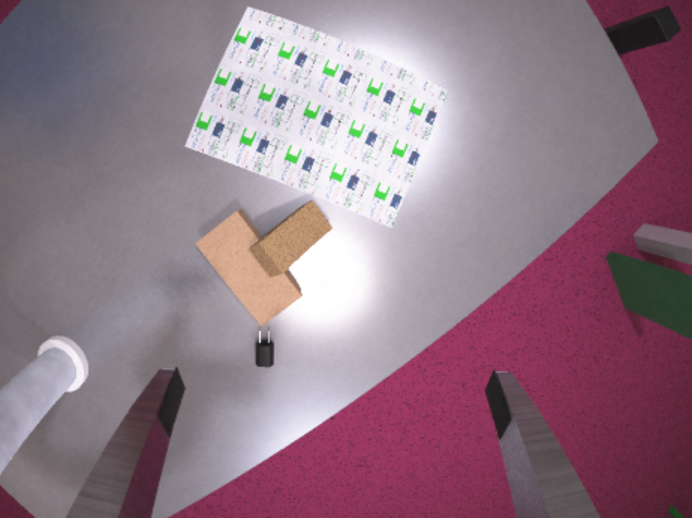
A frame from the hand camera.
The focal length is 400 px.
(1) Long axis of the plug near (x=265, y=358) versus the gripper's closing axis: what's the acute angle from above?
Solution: about 87°
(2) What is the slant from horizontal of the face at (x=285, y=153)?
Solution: about 0°
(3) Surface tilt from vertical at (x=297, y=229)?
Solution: about 56°
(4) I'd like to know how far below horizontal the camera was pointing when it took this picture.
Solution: about 77°
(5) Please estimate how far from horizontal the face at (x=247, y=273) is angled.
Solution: about 0°
